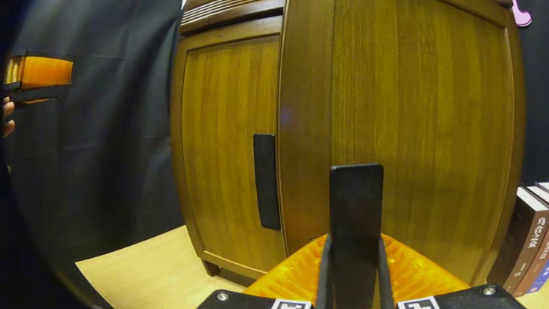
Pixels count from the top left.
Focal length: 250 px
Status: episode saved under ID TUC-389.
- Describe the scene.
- A wooden cabinet with a long black handle stands on a pale wood surface, with black fabric hanging behind it. The gripper's orange fingers reach in from the bottom, and some books stand at the right edge. Part of a hand and another orange and black piece show at the left.
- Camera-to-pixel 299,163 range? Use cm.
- 16.6 centimeters
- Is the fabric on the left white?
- No, it's black.
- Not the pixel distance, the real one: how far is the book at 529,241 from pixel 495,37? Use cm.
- 39.7 centimeters
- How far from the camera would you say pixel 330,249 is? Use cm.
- 12.6 centimeters
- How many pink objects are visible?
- There is one pink object, at the top right.
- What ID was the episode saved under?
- The episode was saved under ID TUC-389.
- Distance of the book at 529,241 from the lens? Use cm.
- 21.1 centimeters
